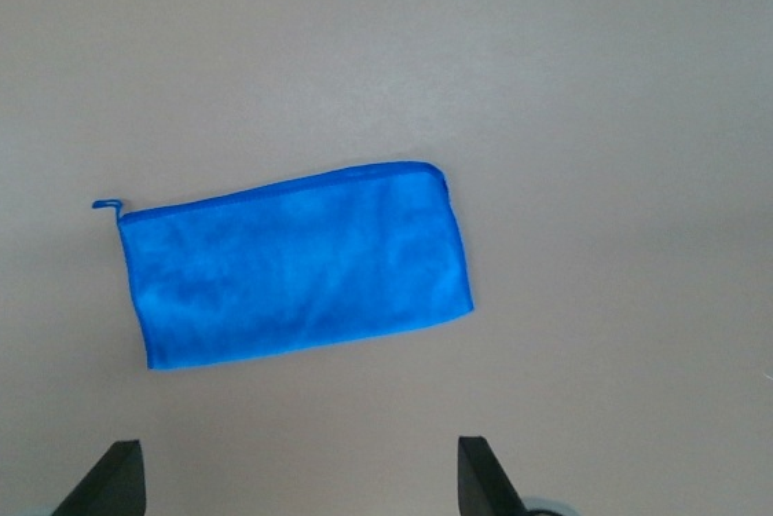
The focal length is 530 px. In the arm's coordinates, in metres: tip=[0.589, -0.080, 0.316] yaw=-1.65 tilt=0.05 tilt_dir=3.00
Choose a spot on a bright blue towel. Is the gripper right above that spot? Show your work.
Bright blue towel: at (343, 255)
Spot straight below the gripper: (321, 264)
Error right in the image: about 0.019 m
Error up in the image: about 0.009 m
Image right, in the arm's axes = (cos(yaw), sin(yaw)) = (cos(-1.65), sin(-1.65)) = (-0.079, -0.997)
Image up, in the arm's axes = (-sin(yaw), cos(yaw)) = (0.997, -0.079)
Move = error right * image right + error up * image up = 0.019 * (-0.079, -0.997) + 0.009 * (0.997, -0.079) = (0.007, -0.020) m
Goal = tip + move = (0.589, -0.080) + (0.007, -0.020) = (0.596, -0.100) m
Distance to move = sqrt(0.007^2 + (-0.020)^2) = 0.021 m
Lined up (within 0.02 m)? 0.021 >= 0.02, so no
